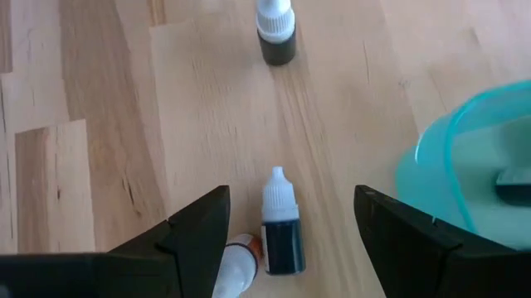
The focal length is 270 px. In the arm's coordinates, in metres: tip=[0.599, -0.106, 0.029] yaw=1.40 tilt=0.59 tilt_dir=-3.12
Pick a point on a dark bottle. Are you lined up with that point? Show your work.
Dark bottle: at (282, 229)
Where the gripper would land: (295, 196)
Offset right in the image: about -0.006 m
Offset up in the image: about -0.014 m
Image right, in the arm's axes = (cos(yaw), sin(yaw)) = (cos(1.40), sin(1.40)) = (0.170, 0.985)
Image up, in the arm's axes = (-sin(yaw), cos(yaw)) = (-0.985, 0.170)
Move = offset right * image right + offset up * image up = -0.006 * (0.170, 0.985) + (-0.014) * (-0.985, 0.170) = (0.013, -0.008) m
New position = tip + move = (0.599, -0.106) + (0.013, -0.008) = (0.612, -0.114) m
Distance to move = sqrt(0.013^2 + (-0.008)^2) = 0.015 m
Lined up (within 0.02 m)? 0.015 < 0.02, so yes
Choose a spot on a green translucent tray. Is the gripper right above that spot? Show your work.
Green translucent tray: at (465, 157)
Where the gripper would land: (295, 196)
Offset right in the image: about 0.083 m
Offset up in the image: about 0.019 m
Image right, in the arm's axes = (cos(yaw), sin(yaw)) = (cos(1.40), sin(1.40)) = (0.170, 0.985)
Image up, in the arm's axes = (-sin(yaw), cos(yaw)) = (-0.985, 0.170)
Move = offset right * image right + offset up * image up = 0.083 * (0.170, 0.985) + 0.019 * (-0.985, 0.170) = (-0.005, 0.085) m
New position = tip + move = (0.599, -0.106) + (-0.005, 0.085) = (0.594, -0.021) m
Distance to move = sqrt((-0.005)^2 + 0.085^2) = 0.085 m
Lined up (within 0.02 m)? 0.085 >= 0.02, so no
